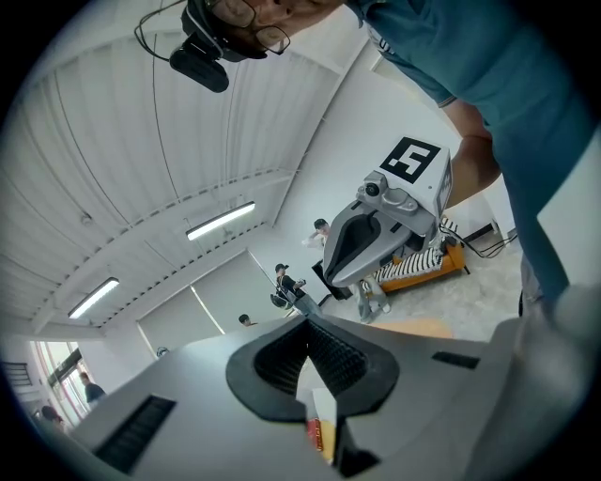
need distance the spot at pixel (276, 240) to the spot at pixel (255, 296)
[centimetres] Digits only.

159

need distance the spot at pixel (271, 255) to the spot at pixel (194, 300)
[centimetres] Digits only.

218

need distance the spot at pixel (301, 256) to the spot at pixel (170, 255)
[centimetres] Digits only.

299

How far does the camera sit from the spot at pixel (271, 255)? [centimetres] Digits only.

370

